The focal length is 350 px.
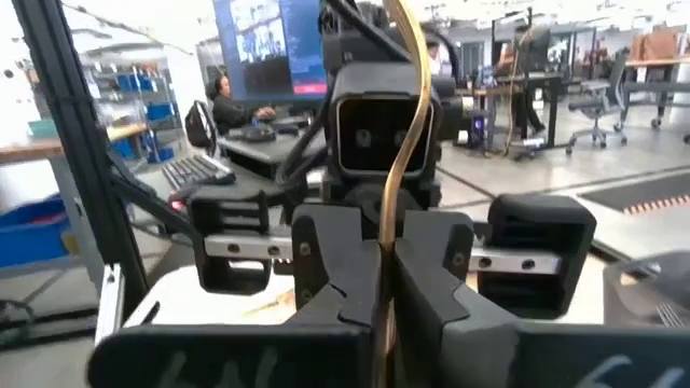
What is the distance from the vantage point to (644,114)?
16.017ft

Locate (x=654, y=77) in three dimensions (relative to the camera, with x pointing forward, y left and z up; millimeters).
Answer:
(4586, -4021, 1546)

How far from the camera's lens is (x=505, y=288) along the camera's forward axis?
177 millimetres

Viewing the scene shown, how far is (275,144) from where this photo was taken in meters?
1.11

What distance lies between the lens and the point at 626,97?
15.656 feet

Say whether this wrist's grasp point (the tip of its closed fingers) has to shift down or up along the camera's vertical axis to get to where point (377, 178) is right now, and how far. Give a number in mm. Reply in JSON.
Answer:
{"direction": "up", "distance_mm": 27}

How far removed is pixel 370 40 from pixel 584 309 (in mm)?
463

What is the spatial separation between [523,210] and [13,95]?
168.91 inches

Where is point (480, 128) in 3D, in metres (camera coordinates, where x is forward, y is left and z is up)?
(4.833, -1.798, 0.904)

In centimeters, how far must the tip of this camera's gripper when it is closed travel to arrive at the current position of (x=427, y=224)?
4.2

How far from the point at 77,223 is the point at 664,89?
6.28 meters

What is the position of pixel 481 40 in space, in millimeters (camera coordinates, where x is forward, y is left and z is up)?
(4989, -1878, 2200)

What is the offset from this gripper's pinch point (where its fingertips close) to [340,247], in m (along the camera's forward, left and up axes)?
(0.036, 0.015, -0.003)

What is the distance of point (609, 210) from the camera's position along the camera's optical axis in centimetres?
270.9

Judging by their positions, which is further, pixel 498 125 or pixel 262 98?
pixel 498 125

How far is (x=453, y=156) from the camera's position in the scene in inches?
185.68

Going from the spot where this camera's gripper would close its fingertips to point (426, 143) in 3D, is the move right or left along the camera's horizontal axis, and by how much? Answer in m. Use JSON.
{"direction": "right", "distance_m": 0.025}

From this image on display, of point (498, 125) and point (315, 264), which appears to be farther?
point (498, 125)

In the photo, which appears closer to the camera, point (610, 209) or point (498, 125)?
point (610, 209)

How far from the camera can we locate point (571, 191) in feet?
10.38

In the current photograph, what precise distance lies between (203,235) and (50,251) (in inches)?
88.88

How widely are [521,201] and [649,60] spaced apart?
6065mm

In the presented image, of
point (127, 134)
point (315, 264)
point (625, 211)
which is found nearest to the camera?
point (315, 264)

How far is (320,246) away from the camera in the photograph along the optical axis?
146mm

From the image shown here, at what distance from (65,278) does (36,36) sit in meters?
2.79

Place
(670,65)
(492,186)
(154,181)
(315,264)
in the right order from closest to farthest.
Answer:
(315,264) < (154,181) < (492,186) < (670,65)

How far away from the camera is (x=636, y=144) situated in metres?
4.38
